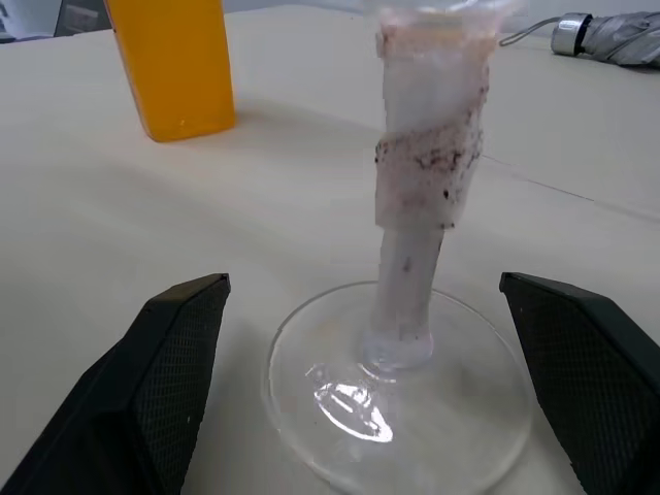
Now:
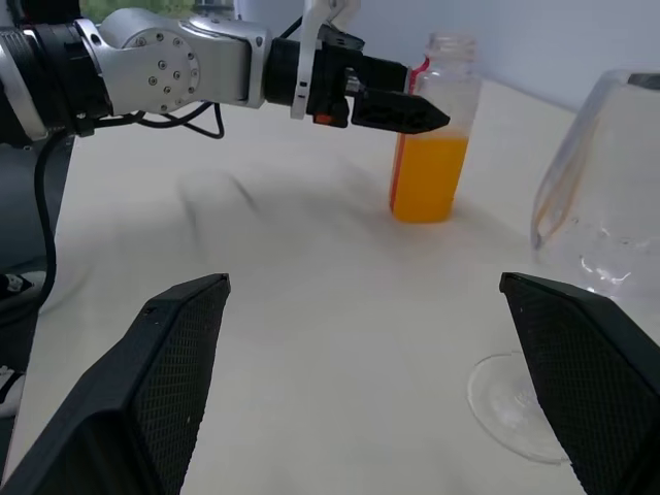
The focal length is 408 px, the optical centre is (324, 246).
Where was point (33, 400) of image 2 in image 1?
out of view
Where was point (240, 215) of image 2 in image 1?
out of view
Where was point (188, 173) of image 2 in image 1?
out of view
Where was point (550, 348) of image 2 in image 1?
on the gripper
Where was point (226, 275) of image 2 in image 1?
on the gripper
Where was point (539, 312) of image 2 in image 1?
on the gripper
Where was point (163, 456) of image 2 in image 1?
on the gripper
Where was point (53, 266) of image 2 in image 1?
out of view
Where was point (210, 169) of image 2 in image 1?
out of view
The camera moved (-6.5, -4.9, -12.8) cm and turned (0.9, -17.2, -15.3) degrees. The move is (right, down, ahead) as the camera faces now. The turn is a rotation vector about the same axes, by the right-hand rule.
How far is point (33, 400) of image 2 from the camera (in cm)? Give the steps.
Match in image 1: out of view, so can't triangulate
Depth by eye ≈ 22.1 cm
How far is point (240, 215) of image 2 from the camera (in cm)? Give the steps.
Match in image 1: out of view, so can't triangulate
Depth by eye ≈ 37.8 cm
